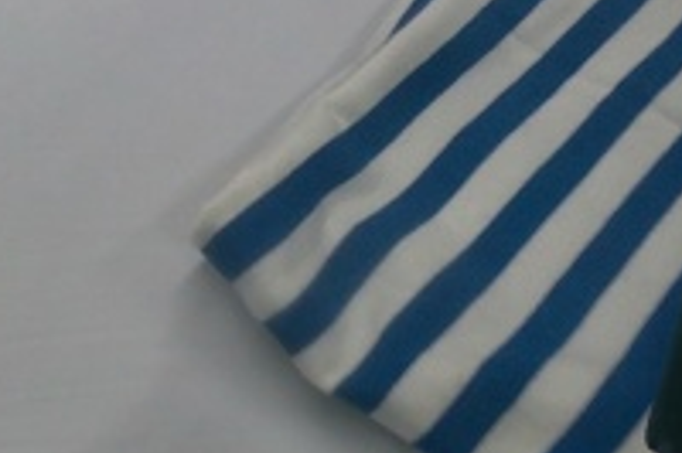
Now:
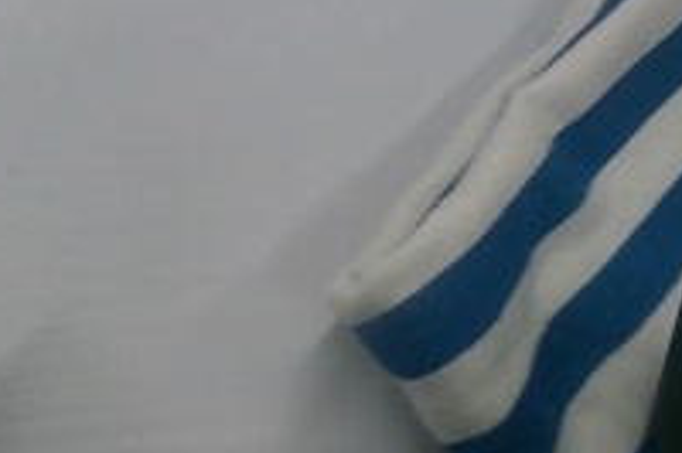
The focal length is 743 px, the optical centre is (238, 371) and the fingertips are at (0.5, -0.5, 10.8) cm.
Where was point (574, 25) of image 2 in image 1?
[367, 53]
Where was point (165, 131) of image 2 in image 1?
[83, 132]
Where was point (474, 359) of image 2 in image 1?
[272, 261]
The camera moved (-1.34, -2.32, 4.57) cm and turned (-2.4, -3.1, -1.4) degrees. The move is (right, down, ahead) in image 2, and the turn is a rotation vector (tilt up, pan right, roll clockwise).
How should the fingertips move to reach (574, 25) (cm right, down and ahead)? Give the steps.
In image 1: (367, 53)
Lens distortion: small
Without the rotation = (367, 53) rotated by (2.4, 3.1, 1.4) degrees = (420, 15)
Disparity in x = 420 - 574 = -154 px
Pixels from centre = 420 - 238 = 182 px
Depth = (focal length * move right - pixels from centre * move ahead) / disparity = (743 * (-1.34) - 182 * 4.57) / (-154) = (-995.62 - 831.74) / (-154) = -1827.36 / (-154) = 11.9 cm
Right of the camera = (x - centre x) * depth / focal length = (574 - 238) * 11.9 / 743 = 5.4 cm
Down from the camera = (y - centre y) * depth / focal length = (25 - 371) * 11.9 / 743 = -5.5 cm
From the fingertips = (right, down, depth) - fingertips = (5.4, -5.5, 11.9) - (0.5, -0.5, 10.8) = (4.9, -5.0, 1.1) cm
Between the fingers? no
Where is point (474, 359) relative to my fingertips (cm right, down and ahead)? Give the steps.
In image 1: (272, 261)
Lens distortion: small
Without the rotation = (272, 261) rotated by (2.4, 3.1, 1.4) degrees = (316, 230)
Disparity in x = 316 - 474 = -158 px
Pixels from centre = 316 - 238 = 78 px
Depth = (focal length * move right - pixels from centre * move ahead) / disparity = (743 * (-1.34) - 78 * 4.57) / (-158) = (-995.62 - 356.46) / (-158) = -1352.08 / (-158) = 8.6 cm
Right of the camera = (x - centre x) * depth / focal length = (474 - 238) * 8.6 / 743 = 2.7 cm
Down from the camera = (y - centre y) * depth / focal length = (359 - 371) * 8.6 / 743 = -0.1 cm
From the fingertips = (right, down, depth) - fingertips = (2.7, -0.1, 8.6) - (0.5, -0.5, 10.8) = (2.2, 0.4, -2.2) cm
Between the fingers? maybe
